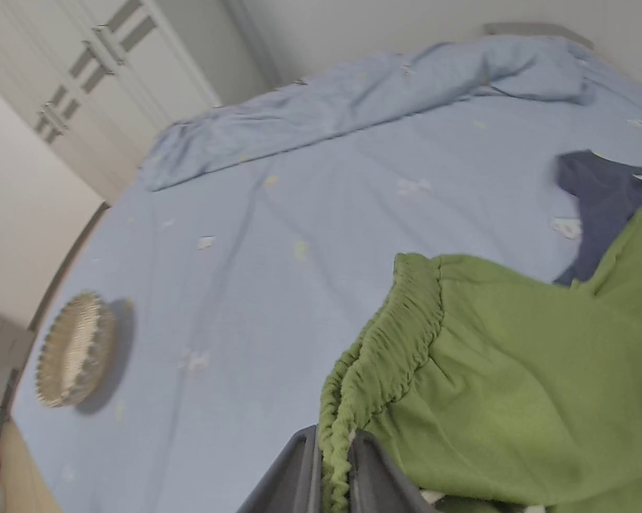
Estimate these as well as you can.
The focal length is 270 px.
Query: What's the spatial distance between the surface at <345, 159> and the surface at <371, 244> in centimeters?
Result: 23.2 cm
Query: Along the viewing direction, how far away is the surface at <431, 177> in centimeters?
Result: 40.3 cm
Query: The surface at <383, 265> — depth in centimeters?
Result: 33.5 cm
Query: What is the depth value of the surface at <371, 244> in centimeters?
Result: 36.4 cm
